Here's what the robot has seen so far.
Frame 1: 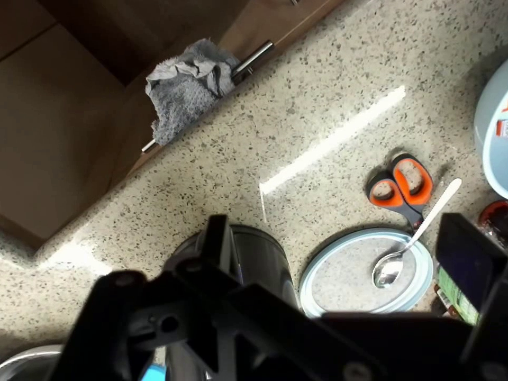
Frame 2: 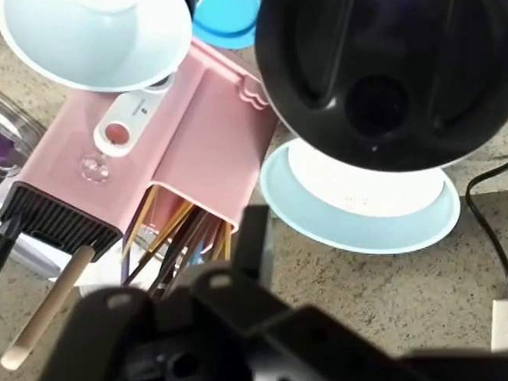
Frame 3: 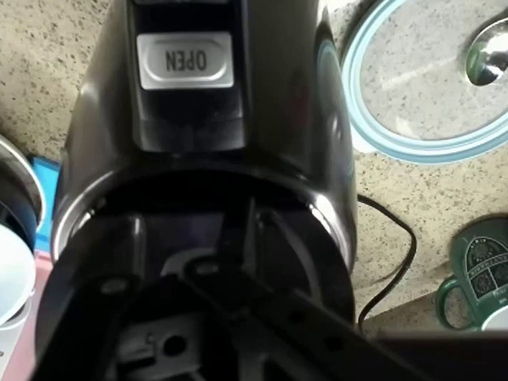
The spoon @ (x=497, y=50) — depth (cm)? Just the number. 39
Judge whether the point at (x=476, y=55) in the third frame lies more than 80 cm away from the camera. no
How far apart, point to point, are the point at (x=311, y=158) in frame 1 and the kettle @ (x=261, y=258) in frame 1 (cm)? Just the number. 12
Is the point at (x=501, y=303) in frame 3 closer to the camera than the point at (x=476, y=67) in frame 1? no
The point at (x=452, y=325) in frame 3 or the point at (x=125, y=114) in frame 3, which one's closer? point at (x=125, y=114) in frame 3
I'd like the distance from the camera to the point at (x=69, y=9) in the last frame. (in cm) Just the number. 39
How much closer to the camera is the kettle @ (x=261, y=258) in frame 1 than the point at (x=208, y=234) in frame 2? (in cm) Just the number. 18
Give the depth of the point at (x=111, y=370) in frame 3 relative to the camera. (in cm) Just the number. 9
